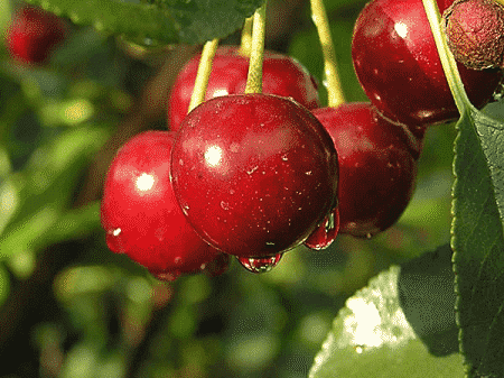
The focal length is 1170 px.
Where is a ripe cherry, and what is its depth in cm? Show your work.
Location: (253, 175)
Endpoints: (195, 108), (309, 233)
Size in pixels = √((309 − 195)² + (233 − 108)²) = 169 px
Actual size ≈ 1.9 cm
Distance = focal length × actual size / size in pixels = 1170 × 1.9 / 169 = 13.2 cm
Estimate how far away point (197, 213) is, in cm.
13.3
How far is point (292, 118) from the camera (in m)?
0.131
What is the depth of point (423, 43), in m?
0.134
